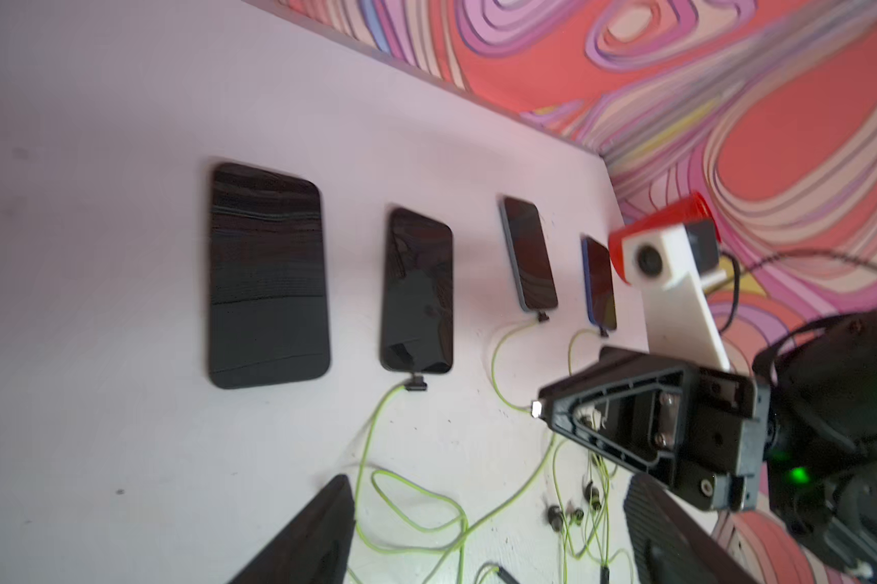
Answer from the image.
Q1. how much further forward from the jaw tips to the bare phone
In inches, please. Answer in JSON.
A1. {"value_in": 6.3}

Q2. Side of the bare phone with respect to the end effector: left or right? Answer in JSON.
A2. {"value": "left"}

